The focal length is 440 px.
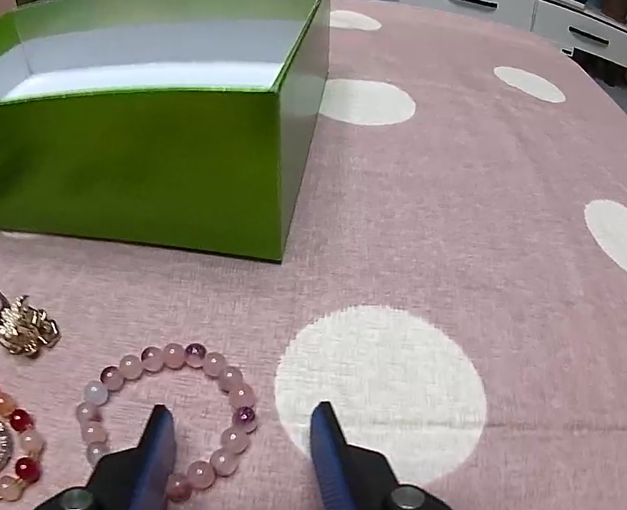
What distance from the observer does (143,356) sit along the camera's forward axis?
13.6 centimetres

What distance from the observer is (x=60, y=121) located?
5.24 inches

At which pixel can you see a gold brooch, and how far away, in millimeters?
(28, 326), 134 millimeters

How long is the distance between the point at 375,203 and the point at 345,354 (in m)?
0.083

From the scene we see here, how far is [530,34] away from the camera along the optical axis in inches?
18.80

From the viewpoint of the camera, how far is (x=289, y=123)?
14.8cm

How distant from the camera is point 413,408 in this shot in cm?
13.6

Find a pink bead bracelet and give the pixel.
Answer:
(171, 412)

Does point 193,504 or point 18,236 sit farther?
point 18,236

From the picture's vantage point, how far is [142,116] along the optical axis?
0.131 metres

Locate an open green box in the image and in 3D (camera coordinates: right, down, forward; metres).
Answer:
(121, 155), at (-0.067, -0.037, 0.143)

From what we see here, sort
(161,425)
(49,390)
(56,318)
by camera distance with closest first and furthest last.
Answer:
(161,425) < (49,390) < (56,318)

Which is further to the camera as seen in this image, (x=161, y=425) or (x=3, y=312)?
(x=3, y=312)

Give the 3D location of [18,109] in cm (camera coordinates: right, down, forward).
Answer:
(-10.5, -5.8, 12.9)

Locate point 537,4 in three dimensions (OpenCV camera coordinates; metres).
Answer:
(0.995, -1.079, 1.481)

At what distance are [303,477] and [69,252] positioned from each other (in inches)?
5.47

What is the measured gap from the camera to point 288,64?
136 millimetres

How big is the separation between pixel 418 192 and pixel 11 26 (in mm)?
360

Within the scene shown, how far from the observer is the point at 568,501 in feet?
0.370

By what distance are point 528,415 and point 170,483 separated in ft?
0.399
